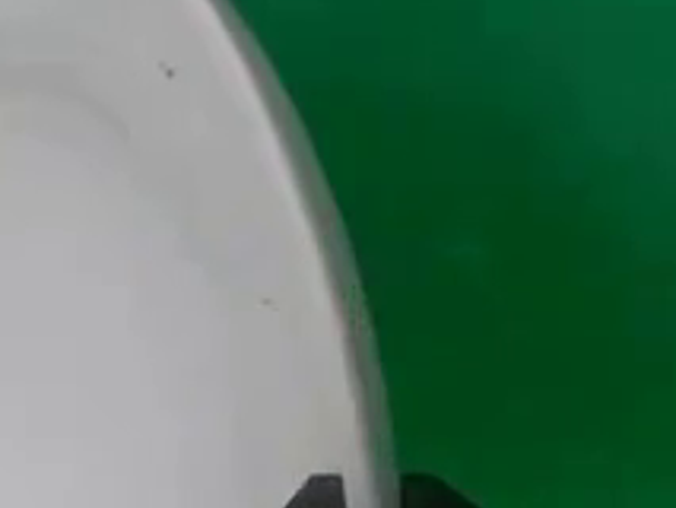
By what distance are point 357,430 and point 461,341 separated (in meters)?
0.14

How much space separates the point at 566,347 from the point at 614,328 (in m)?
0.01

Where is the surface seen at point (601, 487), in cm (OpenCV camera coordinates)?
(5.3, 4.7, 20.7)

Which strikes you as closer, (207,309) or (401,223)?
(207,309)

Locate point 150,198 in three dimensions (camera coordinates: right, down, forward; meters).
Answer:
(-0.025, -0.007, 0.139)

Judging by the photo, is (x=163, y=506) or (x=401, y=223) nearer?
(x=163, y=506)

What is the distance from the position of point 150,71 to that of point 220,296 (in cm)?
3.0

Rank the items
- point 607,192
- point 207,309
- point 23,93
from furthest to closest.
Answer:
point 607,192 → point 23,93 → point 207,309

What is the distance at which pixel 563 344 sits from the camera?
0.701 feet

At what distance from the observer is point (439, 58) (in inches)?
9.19

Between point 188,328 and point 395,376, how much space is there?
101 millimetres

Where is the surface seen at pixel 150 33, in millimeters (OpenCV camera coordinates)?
(-24, -27, 131)

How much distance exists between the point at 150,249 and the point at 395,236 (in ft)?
0.33

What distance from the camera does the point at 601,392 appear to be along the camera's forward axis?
0.685ft

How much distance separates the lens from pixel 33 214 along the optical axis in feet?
0.51

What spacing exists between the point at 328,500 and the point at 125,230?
61 millimetres

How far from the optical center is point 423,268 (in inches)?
9.05

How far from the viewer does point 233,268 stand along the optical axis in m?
0.13

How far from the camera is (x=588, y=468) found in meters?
0.21

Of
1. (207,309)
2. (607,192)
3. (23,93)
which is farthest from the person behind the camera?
(607,192)

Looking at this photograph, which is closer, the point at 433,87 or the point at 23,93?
the point at 23,93

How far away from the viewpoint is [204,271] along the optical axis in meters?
0.13

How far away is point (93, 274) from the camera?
5.81 inches
